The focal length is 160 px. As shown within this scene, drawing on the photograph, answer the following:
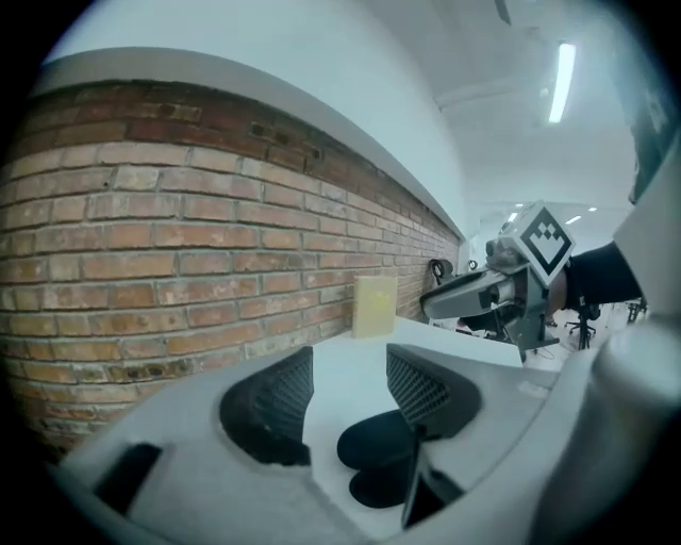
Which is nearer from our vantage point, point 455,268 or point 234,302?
point 234,302

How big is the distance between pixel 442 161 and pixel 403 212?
72.4 centimetres

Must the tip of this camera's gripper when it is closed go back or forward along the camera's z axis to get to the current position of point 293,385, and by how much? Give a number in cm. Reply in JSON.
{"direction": "back", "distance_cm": 3.8}

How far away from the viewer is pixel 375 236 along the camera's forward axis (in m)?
0.707

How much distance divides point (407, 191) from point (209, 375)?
1213 mm

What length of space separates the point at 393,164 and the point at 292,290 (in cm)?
61.9

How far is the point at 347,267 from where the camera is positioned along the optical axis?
0.597m

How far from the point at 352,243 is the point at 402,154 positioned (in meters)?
0.439

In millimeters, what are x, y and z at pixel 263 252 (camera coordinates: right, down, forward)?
(-208, -44, 383)

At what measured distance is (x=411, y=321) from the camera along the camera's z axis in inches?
27.79

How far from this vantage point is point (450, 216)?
1.268 metres

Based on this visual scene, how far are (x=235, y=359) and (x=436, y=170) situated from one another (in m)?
1.436

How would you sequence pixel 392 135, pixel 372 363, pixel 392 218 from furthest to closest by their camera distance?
1. pixel 392 218
2. pixel 392 135
3. pixel 372 363

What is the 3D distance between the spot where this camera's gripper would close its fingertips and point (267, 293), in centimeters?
35.7

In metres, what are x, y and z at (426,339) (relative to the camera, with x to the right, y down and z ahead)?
(0.309, 0.263, 0.545)

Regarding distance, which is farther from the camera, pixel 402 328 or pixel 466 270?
pixel 466 270

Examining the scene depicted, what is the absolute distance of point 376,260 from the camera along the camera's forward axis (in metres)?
0.724

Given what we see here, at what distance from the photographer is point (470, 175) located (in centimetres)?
227.4

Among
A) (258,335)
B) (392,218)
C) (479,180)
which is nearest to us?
(258,335)

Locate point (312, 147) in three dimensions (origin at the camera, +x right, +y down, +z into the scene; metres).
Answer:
(-0.105, -0.395, 0.439)

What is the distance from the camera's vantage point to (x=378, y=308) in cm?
56.5

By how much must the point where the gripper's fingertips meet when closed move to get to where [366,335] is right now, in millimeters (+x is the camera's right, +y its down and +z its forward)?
(72, 191, 455)

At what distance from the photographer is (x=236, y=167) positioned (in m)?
0.306

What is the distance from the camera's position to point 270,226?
39.0 centimetres

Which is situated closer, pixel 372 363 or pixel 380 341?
pixel 372 363

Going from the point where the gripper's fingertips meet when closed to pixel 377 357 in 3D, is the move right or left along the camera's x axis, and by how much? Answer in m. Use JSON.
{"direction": "right", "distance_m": 0.091}

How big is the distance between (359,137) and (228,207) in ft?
1.443
